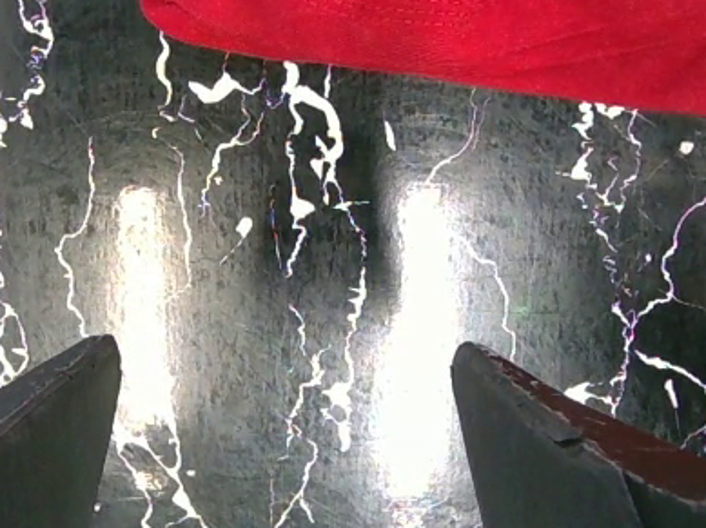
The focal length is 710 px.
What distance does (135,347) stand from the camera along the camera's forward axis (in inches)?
9.96

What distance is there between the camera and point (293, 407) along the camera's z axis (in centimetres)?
26.0

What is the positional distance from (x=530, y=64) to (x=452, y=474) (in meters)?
0.149

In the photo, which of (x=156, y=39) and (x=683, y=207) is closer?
(x=156, y=39)

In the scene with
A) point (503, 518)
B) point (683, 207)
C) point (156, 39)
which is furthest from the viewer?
point (683, 207)

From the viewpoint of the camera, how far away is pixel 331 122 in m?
0.244

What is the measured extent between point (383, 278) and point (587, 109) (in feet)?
0.295

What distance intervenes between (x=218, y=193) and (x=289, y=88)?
0.044 m

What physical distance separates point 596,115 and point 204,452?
0.607 feet

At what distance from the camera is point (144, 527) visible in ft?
0.869

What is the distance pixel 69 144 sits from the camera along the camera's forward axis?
0.786ft

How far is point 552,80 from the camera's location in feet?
0.793

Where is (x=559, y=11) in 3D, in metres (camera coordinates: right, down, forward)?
(0.064, -0.078, 0.225)

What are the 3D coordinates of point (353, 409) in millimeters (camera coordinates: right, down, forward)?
(0, 54, 262)

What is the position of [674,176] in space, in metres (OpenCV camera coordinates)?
(0.111, -0.030, 0.254)

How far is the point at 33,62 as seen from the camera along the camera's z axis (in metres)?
0.234

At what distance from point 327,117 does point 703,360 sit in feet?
0.532

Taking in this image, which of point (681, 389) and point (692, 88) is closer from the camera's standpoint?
point (692, 88)

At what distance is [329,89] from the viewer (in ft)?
0.795

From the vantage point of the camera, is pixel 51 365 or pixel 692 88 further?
pixel 692 88

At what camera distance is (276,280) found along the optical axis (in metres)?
0.252

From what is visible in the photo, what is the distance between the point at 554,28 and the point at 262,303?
133 millimetres

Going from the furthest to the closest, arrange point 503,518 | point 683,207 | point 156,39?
point 683,207 → point 156,39 → point 503,518
